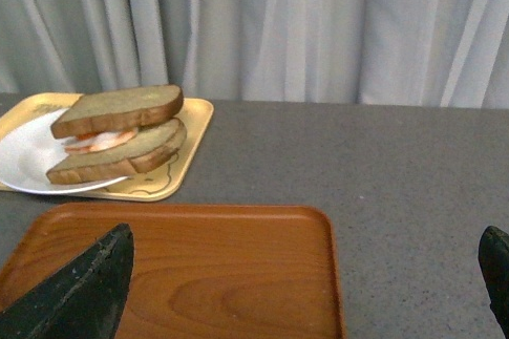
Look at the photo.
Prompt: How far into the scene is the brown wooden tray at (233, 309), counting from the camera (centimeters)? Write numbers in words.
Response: Thirty-five centimetres.

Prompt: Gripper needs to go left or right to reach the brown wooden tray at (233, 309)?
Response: Left.

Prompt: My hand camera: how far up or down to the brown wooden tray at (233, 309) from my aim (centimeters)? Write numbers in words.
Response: Down twenty-three centimetres.

